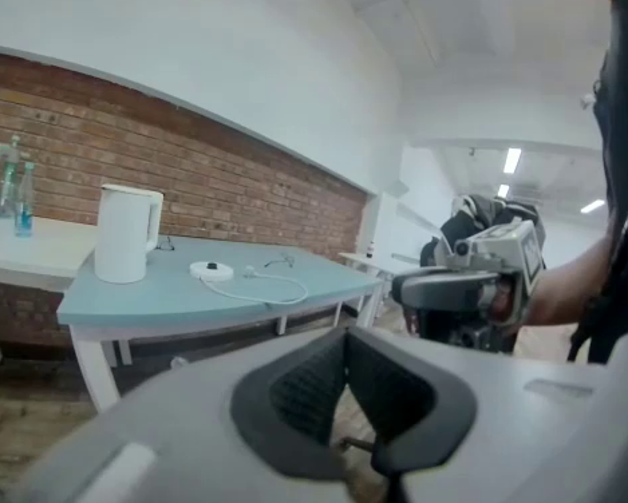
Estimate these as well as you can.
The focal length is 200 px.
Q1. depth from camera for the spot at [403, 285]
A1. 16.1 cm.

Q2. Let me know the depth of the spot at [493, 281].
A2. 15.4 cm.

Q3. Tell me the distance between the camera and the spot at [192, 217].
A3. 107.0 cm.

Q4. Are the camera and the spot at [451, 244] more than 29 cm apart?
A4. Yep.

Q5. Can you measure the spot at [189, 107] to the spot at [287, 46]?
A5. 78.9 cm.

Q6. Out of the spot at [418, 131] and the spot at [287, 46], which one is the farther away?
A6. The spot at [418, 131].

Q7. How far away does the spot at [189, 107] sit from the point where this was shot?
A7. 83.0 cm.

